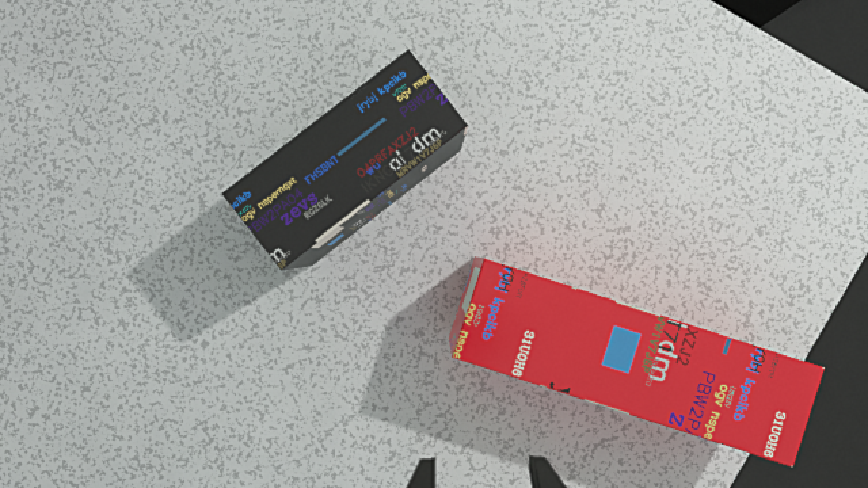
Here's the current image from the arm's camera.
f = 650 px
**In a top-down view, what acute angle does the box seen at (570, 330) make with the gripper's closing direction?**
19 deg.

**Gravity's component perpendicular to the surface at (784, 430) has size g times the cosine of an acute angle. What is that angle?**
0 deg.

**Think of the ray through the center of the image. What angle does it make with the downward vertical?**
0 deg.

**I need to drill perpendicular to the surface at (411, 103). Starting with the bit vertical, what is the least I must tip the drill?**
0 deg.

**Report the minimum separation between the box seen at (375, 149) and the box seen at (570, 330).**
59 millimeters.

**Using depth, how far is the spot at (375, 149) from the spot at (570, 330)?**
138 millimeters.

